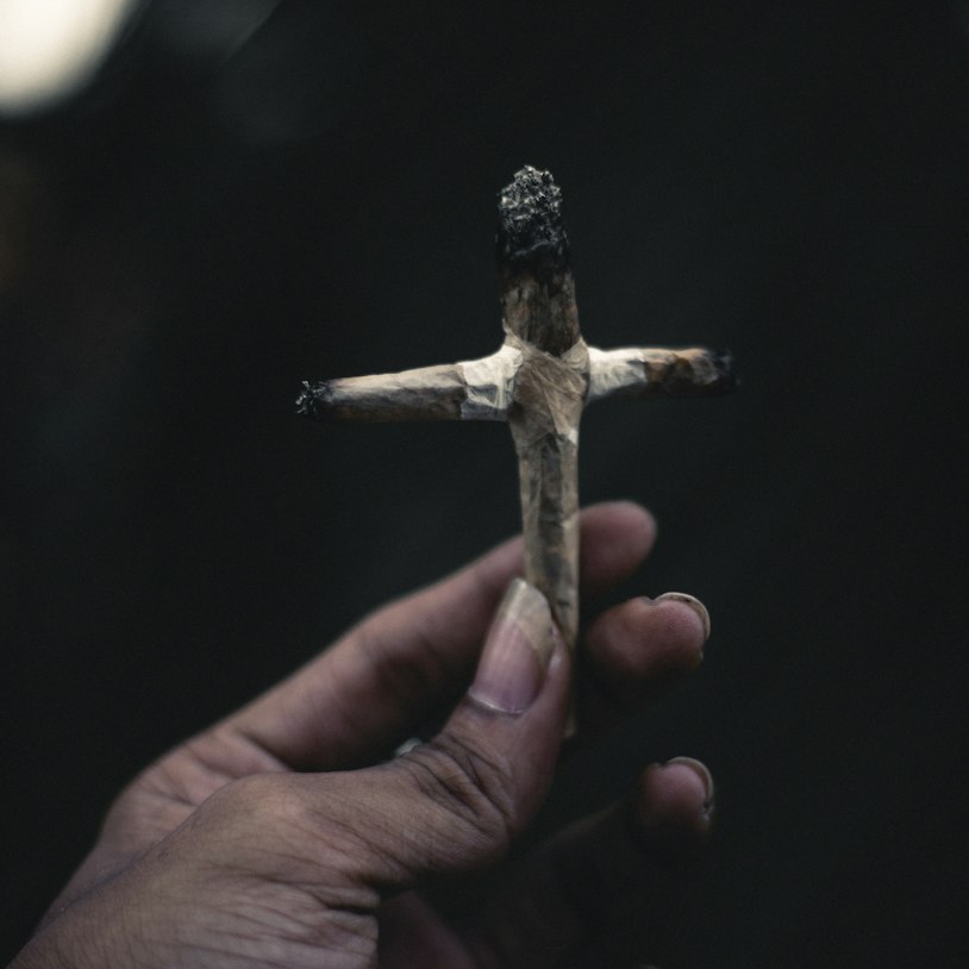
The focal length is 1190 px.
In camera coordinates, the vertical shaft of cross at pixel x=535, y=387 has a depth of 21.5 cm.
